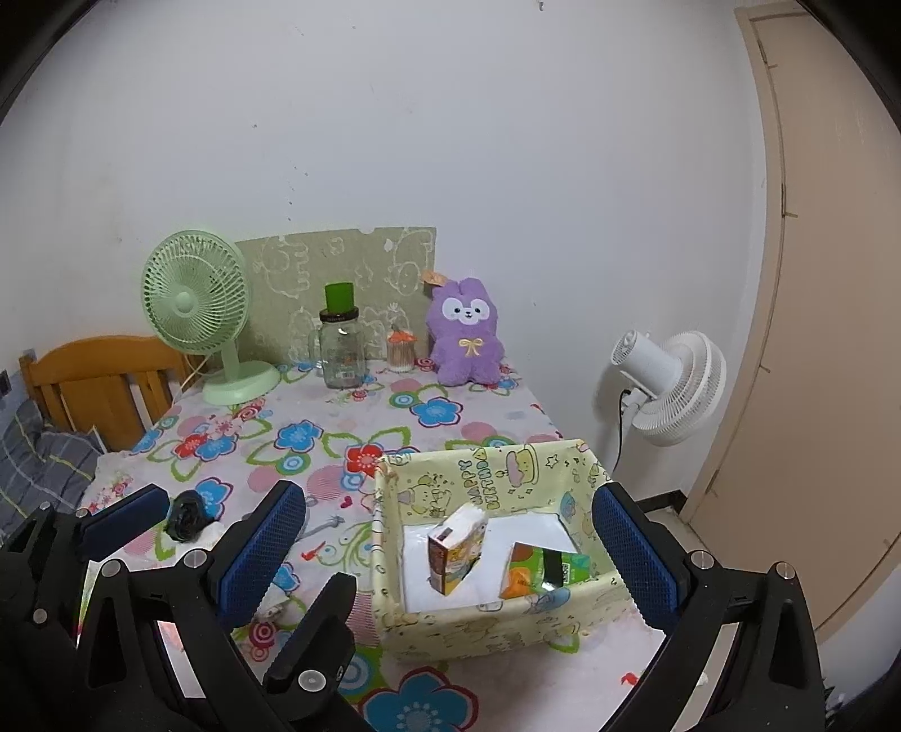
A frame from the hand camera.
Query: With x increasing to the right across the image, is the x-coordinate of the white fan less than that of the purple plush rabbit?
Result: no
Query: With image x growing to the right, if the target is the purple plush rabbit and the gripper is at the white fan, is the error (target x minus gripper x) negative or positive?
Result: negative
